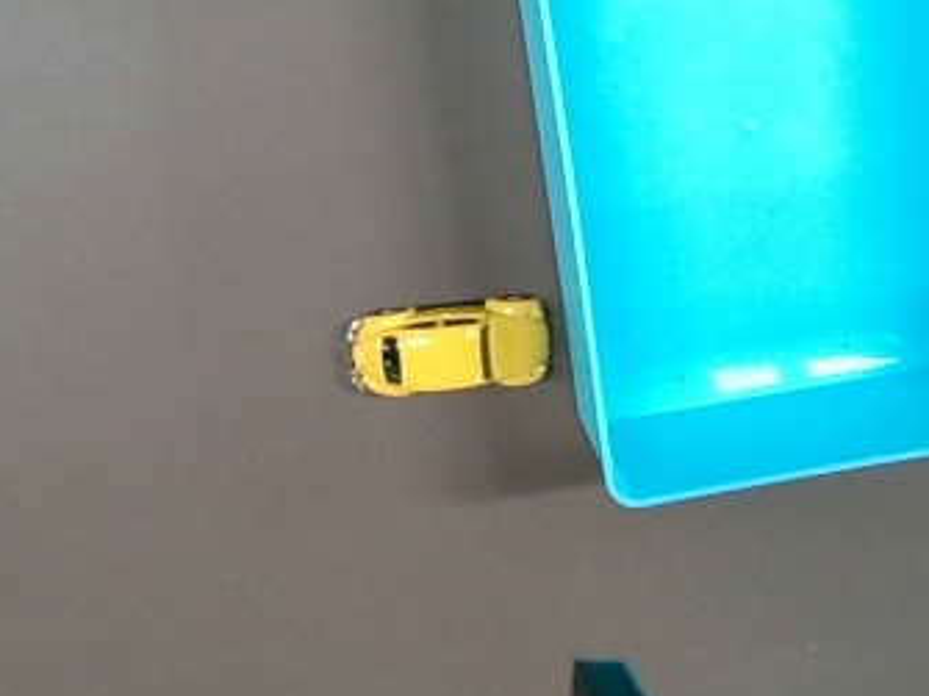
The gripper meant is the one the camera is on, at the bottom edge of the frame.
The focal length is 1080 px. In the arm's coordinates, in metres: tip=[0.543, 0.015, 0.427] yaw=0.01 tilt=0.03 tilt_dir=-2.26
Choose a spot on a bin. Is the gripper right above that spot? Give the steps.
Bin: at (561, 120)
Where the gripper would land: (323, 289)
Error right in the picture ≈ 0.114 m
Error up in the picture ≈ 0.090 m
Picture right, in the arm's axes = (cos(yaw), sin(yaw)) = (cos(0.01), sin(0.01)) = (1.000, 0.010)
Picture up, in the arm's axes = (-sin(yaw), cos(yaw)) = (-0.010, 1.000)
Move = error right × picture right + error up × picture up = 0.114 × (1.000, 0.010) + 0.090 × (-0.010, 1.000) = (0.113, 0.091) m
New position = tip + move = (0.543, 0.015) + (0.113, 0.091) = (0.656, 0.106) m
Distance to move = √(0.113² + 0.091²) = 0.145 m
Lined up (within 0.02 m)? 0.145 ≥ 0.02, so no
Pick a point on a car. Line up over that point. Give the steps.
Car: at (447, 350)
Where the gripper would land: (323, 289)
Error right in the picture ≈ 0.067 m
Error up in the picture ≈ -0.030 m
Picture right, in the arm's axes = (cos(yaw), sin(yaw)) = (cos(0.01), sin(0.01)) = (1.000, 0.010)
Picture up, in the arm's axes = (-sin(yaw), cos(yaw)) = (-0.010, 1.000)
Move = error right × picture right + error up × picture up = 0.067 × (1.000, 0.010) + (-0.030) × (-0.010, 1.000) = (0.067, -0.029) m
New position = tip + move = (0.543, 0.015) + (0.067, -0.029) = (0.610, -0.014) m
Distance to move = √(0.067² + (-0.029)²) = 0.073 m
Lined up already (within 0.02 m)? 0.073 ≥ 0.02, so no
